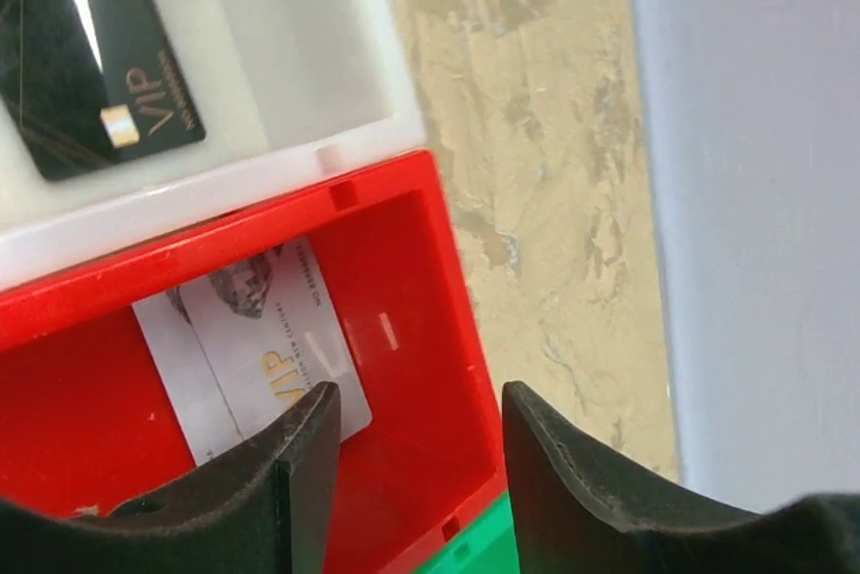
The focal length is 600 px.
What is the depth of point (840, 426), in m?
0.382
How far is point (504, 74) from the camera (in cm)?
30.2
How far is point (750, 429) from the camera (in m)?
0.433
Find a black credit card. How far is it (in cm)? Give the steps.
Pixel: (74, 50)
Edge pixels: (0, 95), (163, 30)
Apparent span = sqrt((163 - 0)**2 + (95 - 30)**2) = 175 px
Real span ~ 5.4 cm
Distance = focal length * real span / apparent span = 600 * 5.4 / 175 = 18.5 cm
